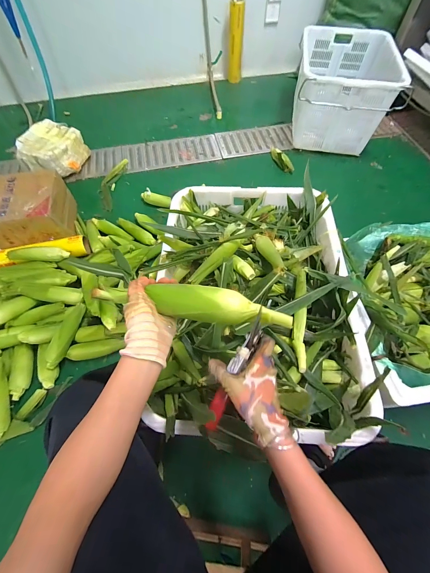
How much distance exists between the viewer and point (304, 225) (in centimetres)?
73.3

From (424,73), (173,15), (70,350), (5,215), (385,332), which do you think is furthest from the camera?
(173,15)

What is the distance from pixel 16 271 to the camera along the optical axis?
35.83 inches

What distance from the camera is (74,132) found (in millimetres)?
1305

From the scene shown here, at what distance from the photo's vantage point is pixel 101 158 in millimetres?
1406

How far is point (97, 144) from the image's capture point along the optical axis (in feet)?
5.439

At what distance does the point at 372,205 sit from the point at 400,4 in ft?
3.895

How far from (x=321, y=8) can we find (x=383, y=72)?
915 mm

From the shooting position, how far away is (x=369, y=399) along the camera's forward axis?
18.11 inches

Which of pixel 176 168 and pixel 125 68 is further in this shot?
pixel 125 68

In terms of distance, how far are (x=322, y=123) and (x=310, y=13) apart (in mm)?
1079

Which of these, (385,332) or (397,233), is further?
(397,233)

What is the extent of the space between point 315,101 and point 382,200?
0.587m

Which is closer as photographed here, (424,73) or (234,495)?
(234,495)

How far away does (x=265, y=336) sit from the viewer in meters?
0.390

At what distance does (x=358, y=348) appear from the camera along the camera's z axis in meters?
0.505

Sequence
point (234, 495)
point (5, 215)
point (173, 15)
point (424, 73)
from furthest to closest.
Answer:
1. point (173, 15)
2. point (424, 73)
3. point (5, 215)
4. point (234, 495)

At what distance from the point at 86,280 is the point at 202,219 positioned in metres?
0.483

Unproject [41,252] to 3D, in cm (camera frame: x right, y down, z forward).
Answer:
(-67.0, -12.9, 94.5)

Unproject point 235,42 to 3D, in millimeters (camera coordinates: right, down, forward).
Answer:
(139, -1621, 1628)

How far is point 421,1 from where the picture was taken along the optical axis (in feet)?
4.287

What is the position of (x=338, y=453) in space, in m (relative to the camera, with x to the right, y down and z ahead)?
(0.345, 0.465, 0.684)

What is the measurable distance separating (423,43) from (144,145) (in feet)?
5.599
